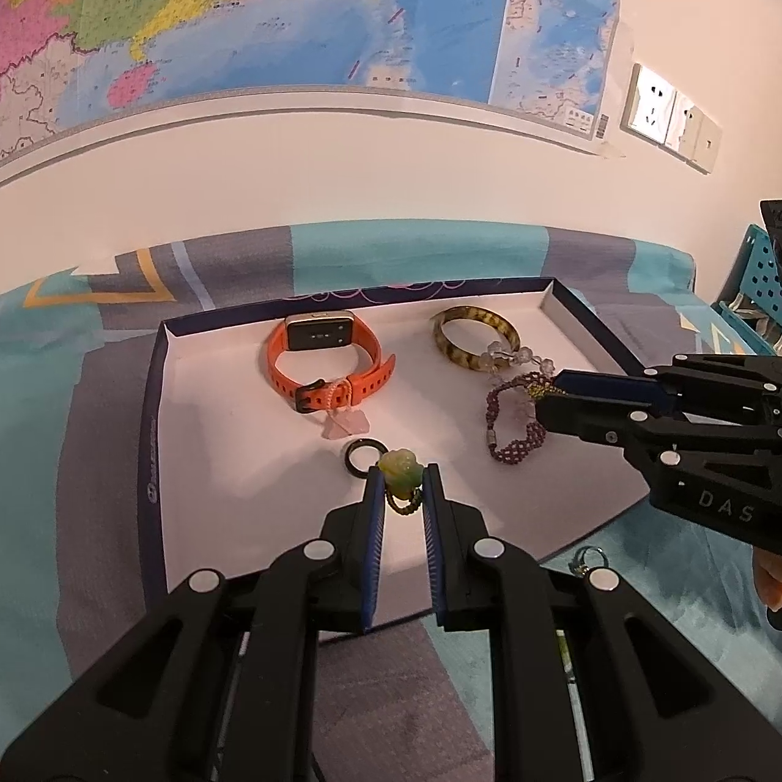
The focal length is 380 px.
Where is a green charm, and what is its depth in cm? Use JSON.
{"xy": [402, 471], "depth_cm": 12.3}
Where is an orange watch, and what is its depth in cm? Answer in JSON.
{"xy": [313, 330], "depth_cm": 22.0}
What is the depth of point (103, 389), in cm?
18.3
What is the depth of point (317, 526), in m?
0.155
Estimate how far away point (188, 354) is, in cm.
20.9
